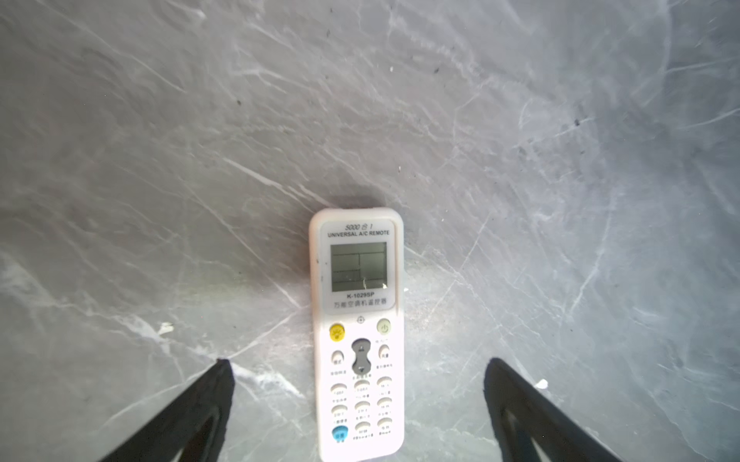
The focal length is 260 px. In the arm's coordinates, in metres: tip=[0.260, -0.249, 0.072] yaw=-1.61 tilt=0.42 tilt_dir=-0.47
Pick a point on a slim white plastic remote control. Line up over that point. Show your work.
Slim white plastic remote control: pixel (355, 239)
Spot straight below the gripper: (342, 322)
Error right in the picture ≈ 0.007 m
Error up in the picture ≈ 0.041 m
Picture right, in the arm's axes = (cos(yaw), sin(yaw)) = (cos(-1.61), sin(-1.61)) = (-0.039, -0.999)
Picture up, in the arm's axes = (-sin(yaw), cos(yaw)) = (0.999, -0.039)
Move = error right × picture right + error up × picture up = 0.007 × (-0.039, -0.999) + 0.041 × (0.999, -0.039) = (0.041, -0.009) m
New position = tip + move = (0.260, -0.249) + (0.041, -0.009) = (0.301, -0.258) m
Distance to move = √(0.041² + (-0.009)²) = 0.042 m
Already lined up (within 0.02 m)? 0.042 ≥ 0.02, so no
